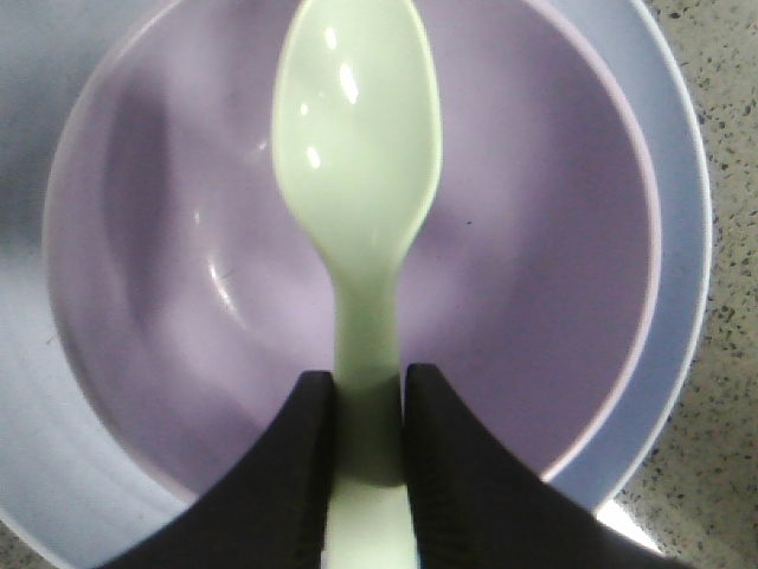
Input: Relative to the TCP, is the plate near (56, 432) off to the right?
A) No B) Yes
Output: A) No
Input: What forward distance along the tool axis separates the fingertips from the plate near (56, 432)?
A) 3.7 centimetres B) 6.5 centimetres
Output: A) 3.7 centimetres
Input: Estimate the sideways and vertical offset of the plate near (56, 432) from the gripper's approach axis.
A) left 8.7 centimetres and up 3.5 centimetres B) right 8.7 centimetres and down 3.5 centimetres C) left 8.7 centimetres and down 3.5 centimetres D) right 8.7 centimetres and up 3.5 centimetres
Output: C) left 8.7 centimetres and down 3.5 centimetres
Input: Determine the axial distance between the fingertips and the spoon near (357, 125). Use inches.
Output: 0.7 inches.
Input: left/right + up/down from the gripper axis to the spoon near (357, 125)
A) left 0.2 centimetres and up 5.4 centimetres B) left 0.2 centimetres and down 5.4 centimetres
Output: A) left 0.2 centimetres and up 5.4 centimetres
